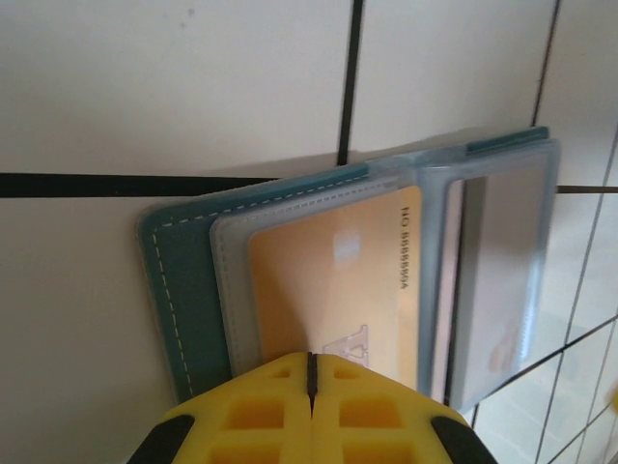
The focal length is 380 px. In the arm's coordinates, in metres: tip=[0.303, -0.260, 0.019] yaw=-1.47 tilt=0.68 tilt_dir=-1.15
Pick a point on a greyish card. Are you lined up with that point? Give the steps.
Greyish card: at (502, 280)
Going straight down, the gripper lands at: (287, 353)
Error right in the picture: about 0.093 m
Error up in the picture: about 0.003 m
Picture right, in the arm's axes = (cos(yaw), sin(yaw)) = (cos(-1.47), sin(-1.47)) = (0.101, -0.995)
Picture up, in the arm's axes = (-sin(yaw), cos(yaw)) = (0.995, 0.101)
Move = error right * picture right + error up * picture up = 0.093 * (0.101, -0.995) + 0.003 * (0.995, 0.101) = (0.012, -0.092) m
Target = tip + move = (0.303, -0.260) + (0.012, -0.092) = (0.315, -0.352) m
Distance to move = sqrt(0.012^2 + (-0.092)^2) = 0.093 m
Lined up (within 0.02 m)? 0.093 >= 0.02, so no
